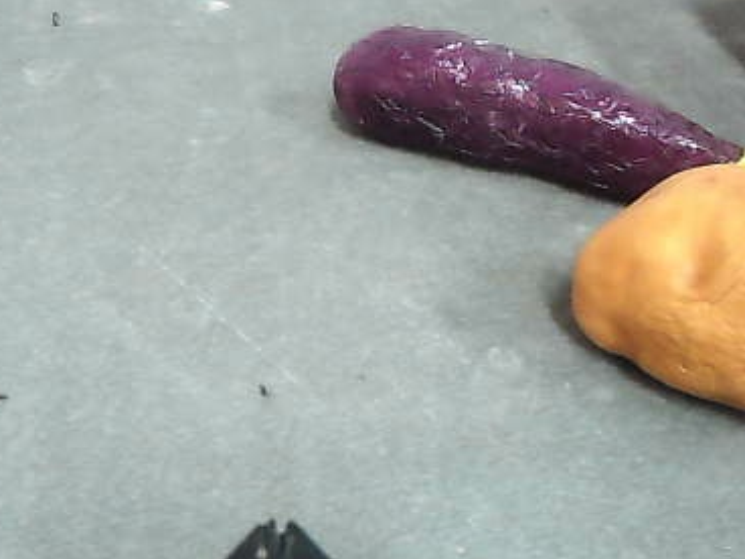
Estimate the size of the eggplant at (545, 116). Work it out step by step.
Real span ≈ 14.5 cm
Edges: (336, 67), (739, 163)
Apparent span = √((739 − 336)² + (163 − 67)²) = 414 px
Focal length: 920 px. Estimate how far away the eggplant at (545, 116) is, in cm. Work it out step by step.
Distance = focal length × real span ÷ apparent span = 920 × 14.5 ÷ 414 = 32.2 cm
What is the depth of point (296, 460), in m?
0.239
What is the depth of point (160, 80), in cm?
39.3
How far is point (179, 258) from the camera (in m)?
0.301
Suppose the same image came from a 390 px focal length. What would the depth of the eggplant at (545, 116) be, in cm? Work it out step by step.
Distance = focal length × real span ÷ apparent span = 390 × 14.5 ÷ 414 = 13.7 cm
